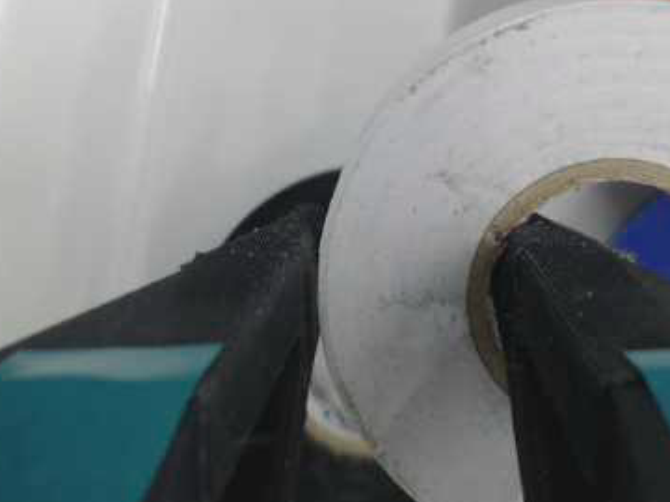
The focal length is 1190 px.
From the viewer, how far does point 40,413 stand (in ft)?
0.323

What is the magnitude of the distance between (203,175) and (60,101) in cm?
3.7

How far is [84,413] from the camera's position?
9.8 cm

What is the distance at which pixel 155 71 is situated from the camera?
0.251 m

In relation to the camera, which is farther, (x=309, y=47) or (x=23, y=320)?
(x=309, y=47)

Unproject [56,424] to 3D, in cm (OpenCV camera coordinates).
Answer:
(-2.2, 1.4, 9.7)

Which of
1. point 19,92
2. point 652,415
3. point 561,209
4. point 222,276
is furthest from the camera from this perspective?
point 561,209

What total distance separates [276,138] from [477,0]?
0.050 meters

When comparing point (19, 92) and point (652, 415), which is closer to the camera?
point (652, 415)

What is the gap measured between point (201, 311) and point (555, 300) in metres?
0.036

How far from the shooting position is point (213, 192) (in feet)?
0.816

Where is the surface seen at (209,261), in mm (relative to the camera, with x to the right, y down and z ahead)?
(-14, 1, 141)

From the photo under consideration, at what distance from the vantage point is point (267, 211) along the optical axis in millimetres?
237

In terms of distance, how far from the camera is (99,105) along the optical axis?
237mm

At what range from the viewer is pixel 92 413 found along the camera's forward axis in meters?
0.098

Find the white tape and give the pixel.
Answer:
(611,240)

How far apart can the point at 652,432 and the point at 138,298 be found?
0.186 feet

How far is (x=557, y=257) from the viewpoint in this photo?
13.9cm
